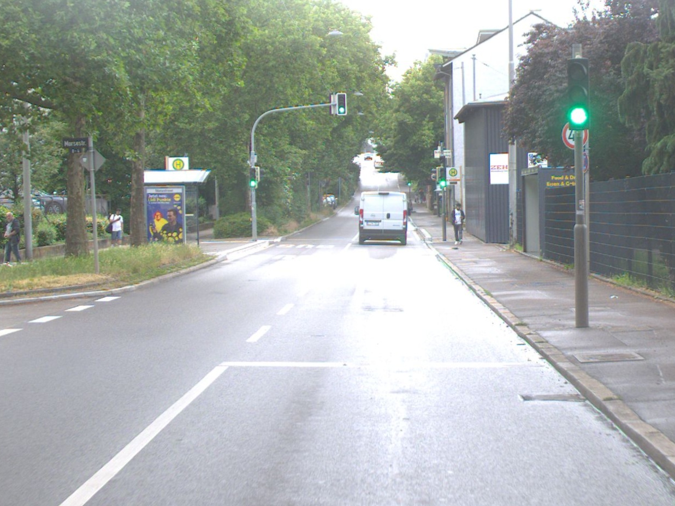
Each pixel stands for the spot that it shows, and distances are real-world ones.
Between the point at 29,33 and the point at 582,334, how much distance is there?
17408 mm

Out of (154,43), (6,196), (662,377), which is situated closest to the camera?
(662,377)

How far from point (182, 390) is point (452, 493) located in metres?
5.80

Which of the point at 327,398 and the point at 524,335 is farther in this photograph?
the point at 524,335

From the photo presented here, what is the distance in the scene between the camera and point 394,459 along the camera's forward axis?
11.7 m

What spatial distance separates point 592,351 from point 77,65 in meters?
21.6

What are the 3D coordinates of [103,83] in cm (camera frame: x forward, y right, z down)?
(3723, -463, -333)

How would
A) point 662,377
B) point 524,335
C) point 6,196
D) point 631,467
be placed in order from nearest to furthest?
point 631,467
point 662,377
point 524,335
point 6,196

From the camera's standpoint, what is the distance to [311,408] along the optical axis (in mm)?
14597

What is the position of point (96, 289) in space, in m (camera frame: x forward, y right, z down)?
(33.98, -4.36, 0.66)

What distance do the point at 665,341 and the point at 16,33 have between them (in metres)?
19.2

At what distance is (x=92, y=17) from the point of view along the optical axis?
37.8 meters

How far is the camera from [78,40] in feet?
122

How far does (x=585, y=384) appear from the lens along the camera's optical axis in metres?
16.5

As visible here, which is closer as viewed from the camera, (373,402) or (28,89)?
(373,402)

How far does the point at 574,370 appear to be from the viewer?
701 inches

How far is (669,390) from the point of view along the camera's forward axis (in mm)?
14906

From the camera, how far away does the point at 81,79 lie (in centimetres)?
4017

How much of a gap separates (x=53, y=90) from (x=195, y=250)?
33.6ft

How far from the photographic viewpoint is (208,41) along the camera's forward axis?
48.6 meters

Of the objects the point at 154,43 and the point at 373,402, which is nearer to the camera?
the point at 373,402

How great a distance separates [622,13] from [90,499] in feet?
105

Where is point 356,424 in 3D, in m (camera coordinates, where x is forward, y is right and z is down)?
(13.66, 0.14, 1.24)
